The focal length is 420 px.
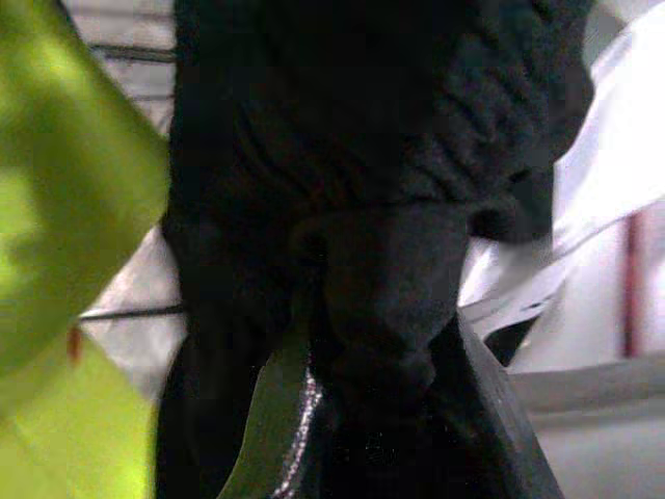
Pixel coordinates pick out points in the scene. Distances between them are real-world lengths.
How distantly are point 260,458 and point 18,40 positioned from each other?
0.680 ft

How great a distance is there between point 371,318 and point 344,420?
0.016 m

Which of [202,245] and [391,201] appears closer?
[391,201]

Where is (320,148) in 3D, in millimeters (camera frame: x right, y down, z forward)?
(-2, -17, 72)

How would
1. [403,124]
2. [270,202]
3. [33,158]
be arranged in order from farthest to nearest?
[33,158] > [270,202] > [403,124]

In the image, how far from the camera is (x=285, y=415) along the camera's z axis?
58 millimetres

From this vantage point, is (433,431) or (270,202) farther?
(270,202)

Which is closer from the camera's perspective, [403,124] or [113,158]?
[403,124]

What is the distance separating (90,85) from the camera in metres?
0.211

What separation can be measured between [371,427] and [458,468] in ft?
0.043

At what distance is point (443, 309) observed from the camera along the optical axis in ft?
0.203

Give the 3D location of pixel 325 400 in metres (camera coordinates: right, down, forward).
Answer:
(-0.001, 0.022, 0.060)

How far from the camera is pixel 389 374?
6.1 cm

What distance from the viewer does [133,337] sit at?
2.502ft

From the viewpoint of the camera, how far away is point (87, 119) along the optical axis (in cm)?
21.3

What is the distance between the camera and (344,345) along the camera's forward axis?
6.3 cm

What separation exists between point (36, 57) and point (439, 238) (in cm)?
20.9

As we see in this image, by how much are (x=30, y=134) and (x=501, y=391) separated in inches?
8.77

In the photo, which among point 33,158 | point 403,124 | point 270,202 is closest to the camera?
point 403,124

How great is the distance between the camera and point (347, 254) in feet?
0.205

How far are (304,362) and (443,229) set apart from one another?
28mm

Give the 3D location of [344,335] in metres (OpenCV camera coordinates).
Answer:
(0.002, 0.013, 0.063)

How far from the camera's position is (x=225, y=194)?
0.315 feet
